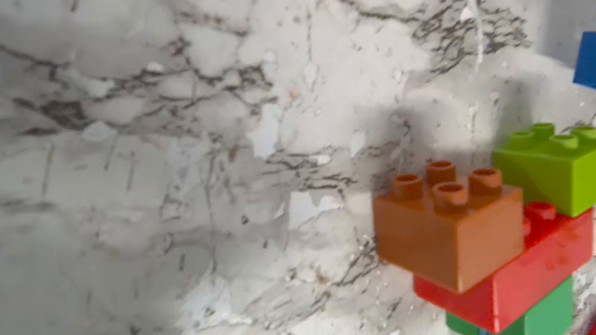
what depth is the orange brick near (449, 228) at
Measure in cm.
Somewhere near 12.1 cm.
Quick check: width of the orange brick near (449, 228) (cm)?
Looks like 4.3 cm.
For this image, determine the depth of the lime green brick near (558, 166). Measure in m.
0.155 m from the camera.
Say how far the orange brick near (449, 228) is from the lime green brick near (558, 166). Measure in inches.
Just about 2.3 in.
